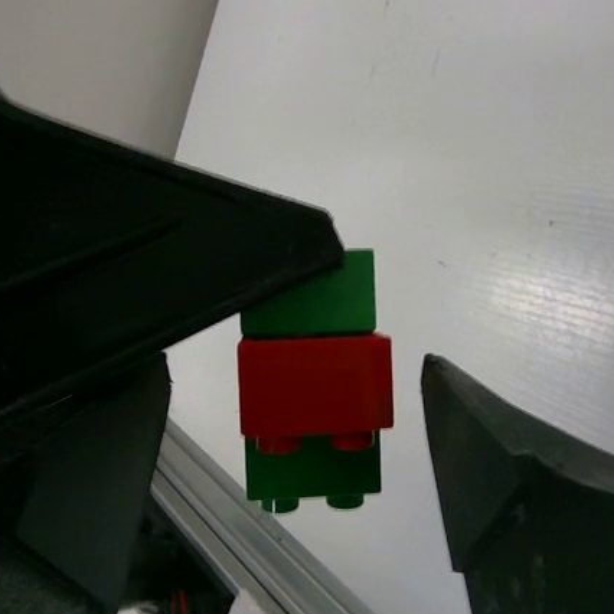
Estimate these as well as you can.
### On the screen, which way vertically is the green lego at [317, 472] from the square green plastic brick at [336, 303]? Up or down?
Down.

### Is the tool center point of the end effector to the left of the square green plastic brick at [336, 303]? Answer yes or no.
Yes.

